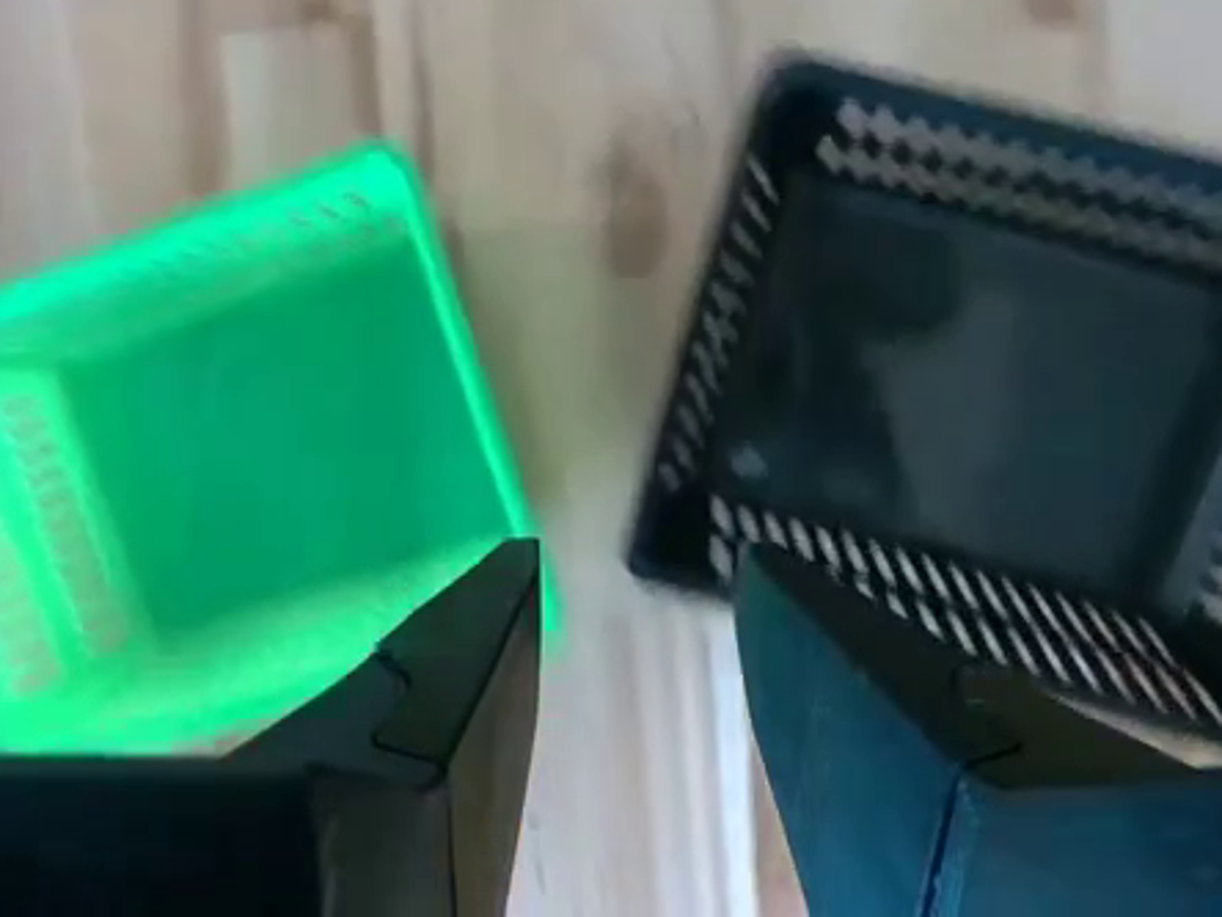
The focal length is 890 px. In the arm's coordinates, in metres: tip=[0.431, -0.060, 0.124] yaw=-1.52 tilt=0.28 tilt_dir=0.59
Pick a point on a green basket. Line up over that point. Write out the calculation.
Green basket: at (183, 450)
Where the gripper would land: (681, 469)
Gap right in the image ≈ -0.145 m
Gap up in the image ≈ -0.002 m
Image right, in the arm's axes = (cos(yaw), sin(yaw)) = (cos(-1.52), sin(-1.52)) = (0.051, -0.999)
Image up, in the arm's axes = (-sin(yaw), cos(yaw)) = (0.999, 0.051)
Move = gap right × image right + gap up × image up = -0.145 × (0.051, -0.999) + (-0.002) × (0.999, 0.051) = (-0.009, 0.145) m
New position = tip + move = (0.431, -0.060) + (-0.009, 0.145) = (0.422, 0.085) m
Length of the move = √((-0.009)² + 0.145²) = 0.145 m
Lined up to begin with (within 0.02 m)? 0.145 ≥ 0.02, so no
